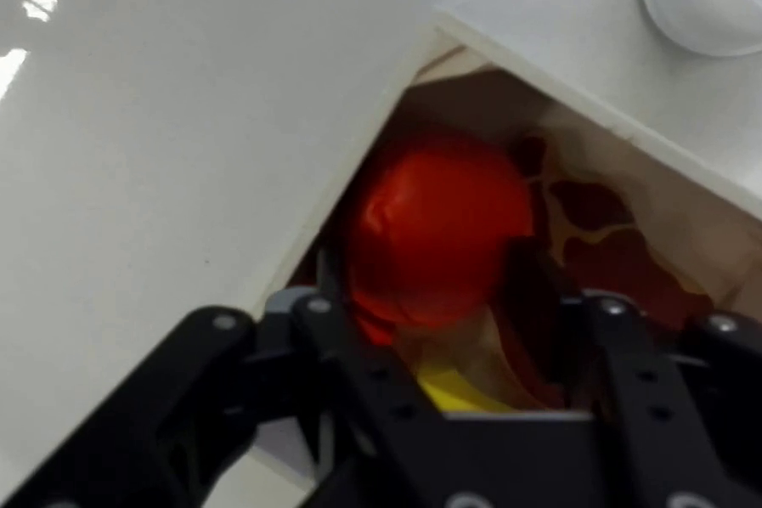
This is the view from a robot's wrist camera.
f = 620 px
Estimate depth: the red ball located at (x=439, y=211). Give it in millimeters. 164 mm
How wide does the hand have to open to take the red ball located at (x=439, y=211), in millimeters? 51 mm
